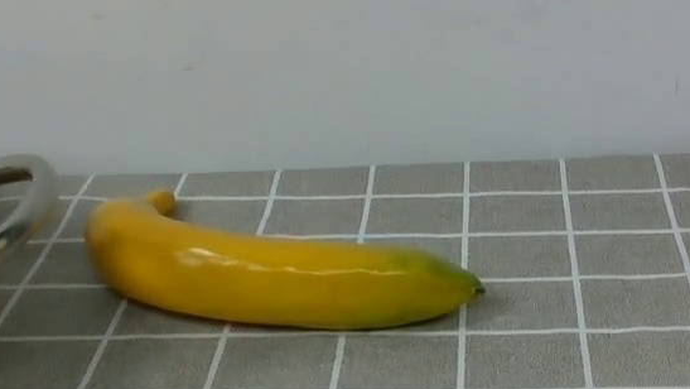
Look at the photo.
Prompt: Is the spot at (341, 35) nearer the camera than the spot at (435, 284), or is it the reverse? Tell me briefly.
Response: The spot at (435, 284).

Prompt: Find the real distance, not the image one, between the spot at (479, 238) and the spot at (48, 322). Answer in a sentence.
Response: It comes to 19.0 centimetres.

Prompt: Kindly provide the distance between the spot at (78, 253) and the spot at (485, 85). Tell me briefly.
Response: Approximately 21.3 centimetres.

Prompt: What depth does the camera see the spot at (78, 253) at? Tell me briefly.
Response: 54.0 centimetres, roughly.

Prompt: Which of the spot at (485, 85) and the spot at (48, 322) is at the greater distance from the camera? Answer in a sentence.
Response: That would be the spot at (485, 85).

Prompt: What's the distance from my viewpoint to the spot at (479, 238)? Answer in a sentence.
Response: It's roughly 51.5 centimetres from the lens.

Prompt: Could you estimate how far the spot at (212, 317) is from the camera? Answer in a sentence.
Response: The spot at (212, 317) sits about 46.9 centimetres away.

